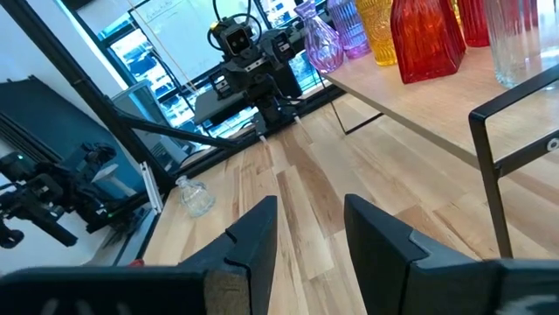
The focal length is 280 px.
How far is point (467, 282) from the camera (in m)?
0.04
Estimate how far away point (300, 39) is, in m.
0.56
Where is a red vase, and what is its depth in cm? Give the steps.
Location: (430, 45)
Opposite edges: (394, 43), (460, 30)
Size in pixels = √((460 - 394)² + (43 - 30)²) = 67 px
Physical size ≈ 6.3 cm
Distance = focal length × physical size / size in pixels = 280 × 6.3 / 67 = 26.3 cm
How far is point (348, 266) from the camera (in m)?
0.33
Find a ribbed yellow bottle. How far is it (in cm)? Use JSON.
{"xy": [373, 14], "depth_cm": 33.9}
